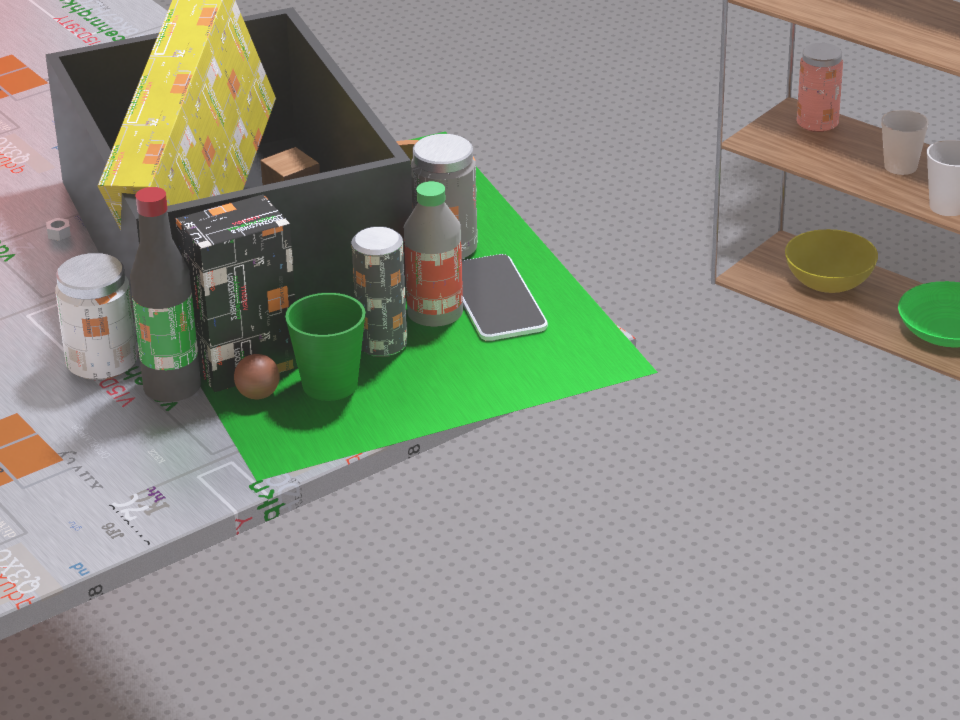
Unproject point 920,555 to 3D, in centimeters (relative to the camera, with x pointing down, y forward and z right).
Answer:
(30.5, 374.6, 68.7)

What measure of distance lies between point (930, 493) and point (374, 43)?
6.186 ft

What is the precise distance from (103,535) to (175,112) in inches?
19.43

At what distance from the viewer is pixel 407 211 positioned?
101.62 inches

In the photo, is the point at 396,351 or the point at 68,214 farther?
the point at 68,214

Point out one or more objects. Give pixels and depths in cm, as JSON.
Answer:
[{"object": "ball", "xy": [256, 376], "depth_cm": 245.5}, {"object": "bottle", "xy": [433, 259], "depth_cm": 254.3}]

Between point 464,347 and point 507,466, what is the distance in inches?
55.65

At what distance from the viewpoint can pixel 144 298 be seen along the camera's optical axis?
241.6 cm

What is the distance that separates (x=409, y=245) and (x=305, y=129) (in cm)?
39.2

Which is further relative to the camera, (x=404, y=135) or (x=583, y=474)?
(x=404, y=135)

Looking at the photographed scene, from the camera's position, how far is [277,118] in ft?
9.560

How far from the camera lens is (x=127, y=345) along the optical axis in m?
2.511

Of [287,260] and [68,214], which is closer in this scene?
[287,260]

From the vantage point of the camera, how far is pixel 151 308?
7.940 ft

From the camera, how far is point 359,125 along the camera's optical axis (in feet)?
8.716

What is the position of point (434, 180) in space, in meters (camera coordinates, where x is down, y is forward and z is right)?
(-0.197, 2.631, -0.050)

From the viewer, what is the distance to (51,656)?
141.32 inches

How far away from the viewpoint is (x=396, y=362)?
2.536 m
